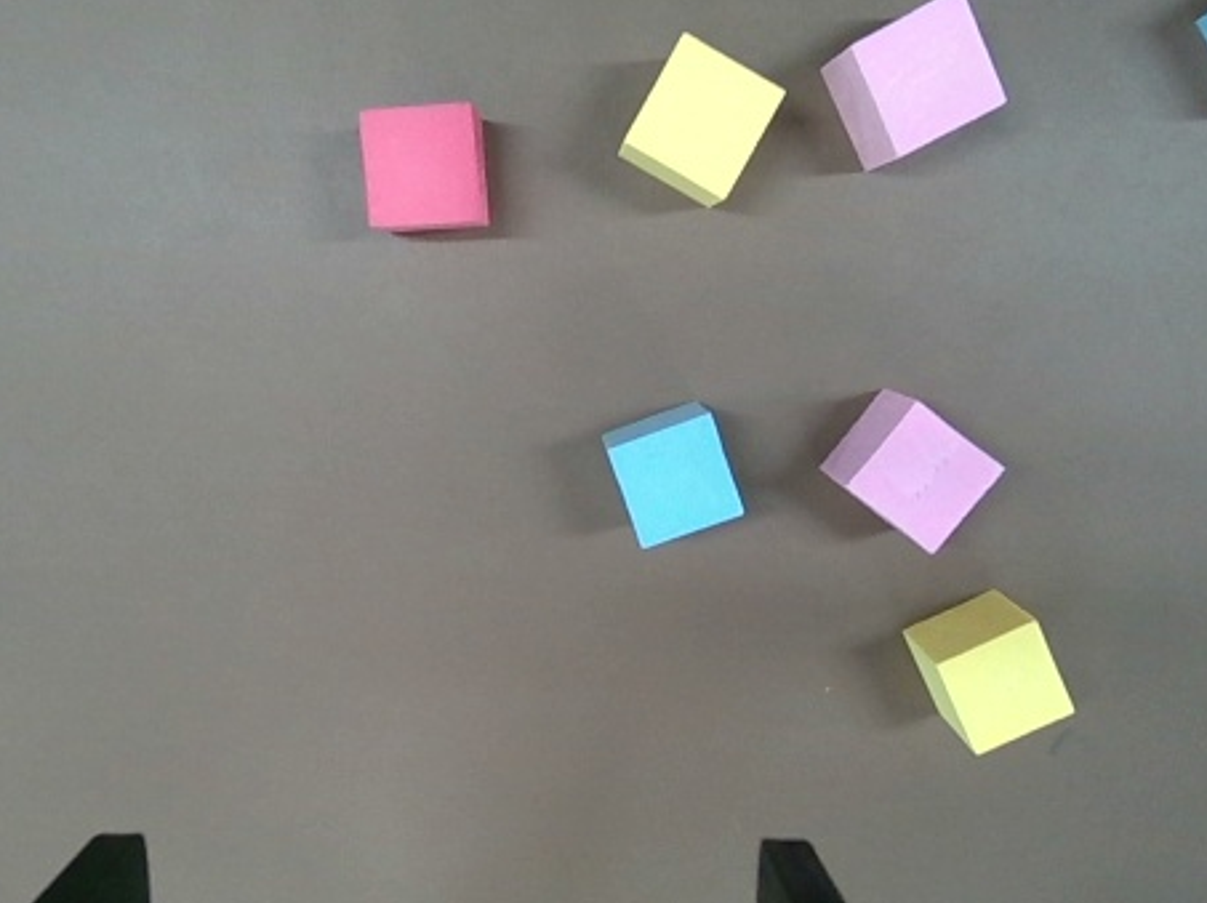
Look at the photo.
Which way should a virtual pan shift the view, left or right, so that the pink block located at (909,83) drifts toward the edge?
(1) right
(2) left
(2) left
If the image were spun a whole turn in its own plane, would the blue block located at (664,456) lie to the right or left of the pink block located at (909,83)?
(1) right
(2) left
(2) left
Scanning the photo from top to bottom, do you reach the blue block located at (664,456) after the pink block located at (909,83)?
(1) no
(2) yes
(2) yes
